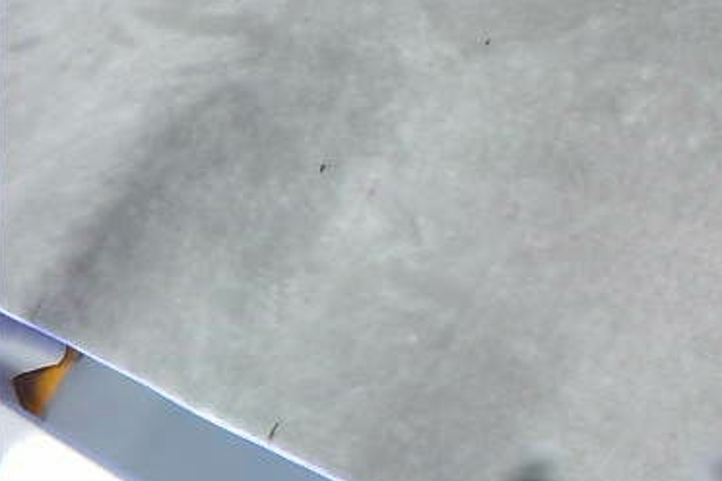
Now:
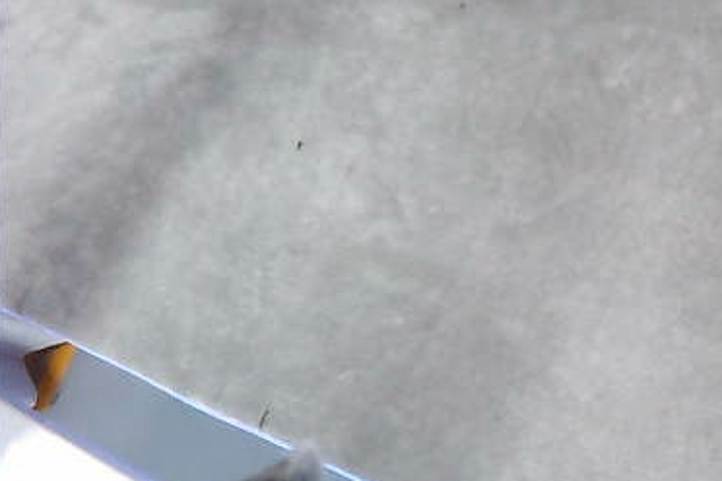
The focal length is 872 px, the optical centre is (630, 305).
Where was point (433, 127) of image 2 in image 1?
[455, 155]
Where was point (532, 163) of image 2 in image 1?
[550, 193]
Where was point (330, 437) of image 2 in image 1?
[340, 451]
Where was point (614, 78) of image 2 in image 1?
[632, 115]
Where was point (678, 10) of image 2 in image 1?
[695, 54]
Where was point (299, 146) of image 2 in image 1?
[322, 169]
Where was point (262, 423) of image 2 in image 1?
[272, 436]
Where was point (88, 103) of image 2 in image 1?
[114, 121]
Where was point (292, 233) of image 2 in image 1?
[310, 252]
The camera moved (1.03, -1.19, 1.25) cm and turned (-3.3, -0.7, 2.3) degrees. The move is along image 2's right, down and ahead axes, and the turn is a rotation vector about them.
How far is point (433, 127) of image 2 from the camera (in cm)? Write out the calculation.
Match in image 1: (455, 155)
Lens distortion: small
Corrected for the turn = (455, 155) rotated by (3.3, 0.7, -2.3) degrees = (457, 110)
Shift in x = 457 − 433 = 24 px
Pixels from centre = 457 − 630 = -173 px
Depth = (focal length × move right − pixels from centre × move ahead) / shift = (872 × 1.03 − (-173) × 1.25) / 24 = (898.16 − (-216.25)) / 24 = 1114.41 / 24 = 46.4 cm
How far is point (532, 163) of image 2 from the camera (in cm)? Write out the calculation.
Match in image 1: (550, 193)
Lens distortion: small
Corrected for the turn = (550, 193) rotated by (3.3, 0.7, -2.3) degrees = (555, 145)
Shift in x = 555 − 532 = 23 px
Pixels from centre = 555 − 630 = -75 px
Depth = (focal length × move right − pixels from centre × move ahead) / shift = (872 × 1.03 − (-75) × 1.25) / 23 = (898.16 − (-93.75)) / 23 = 991.91 / 23 = 43.1 cm
